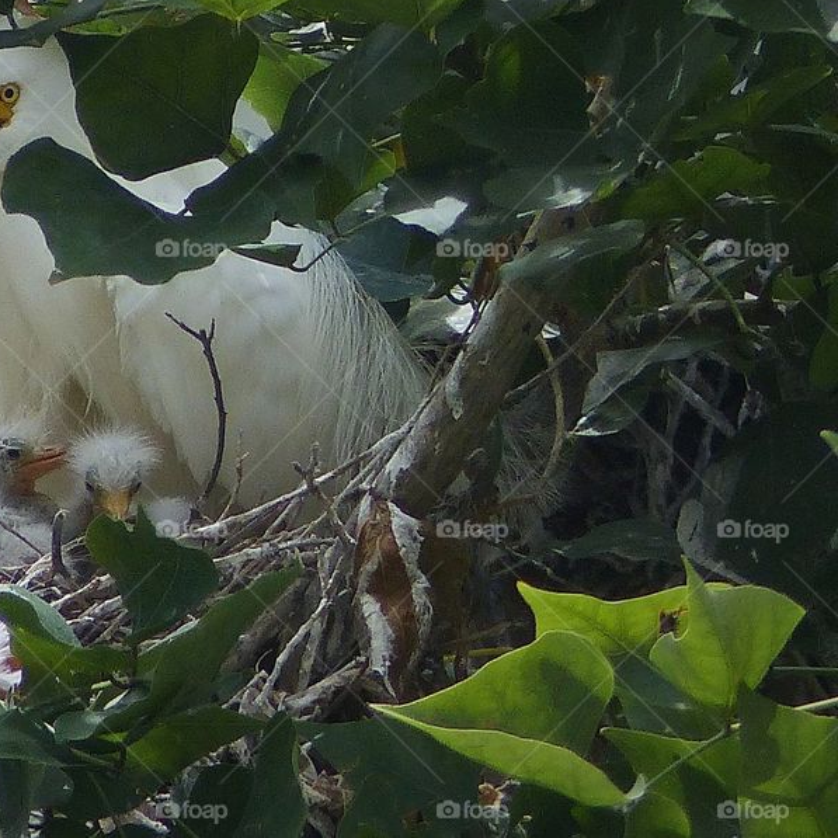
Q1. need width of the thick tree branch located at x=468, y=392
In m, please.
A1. 0.03m

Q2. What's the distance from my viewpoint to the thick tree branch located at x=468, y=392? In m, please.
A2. 1.35m

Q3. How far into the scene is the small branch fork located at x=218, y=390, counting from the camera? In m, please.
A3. 1.52m

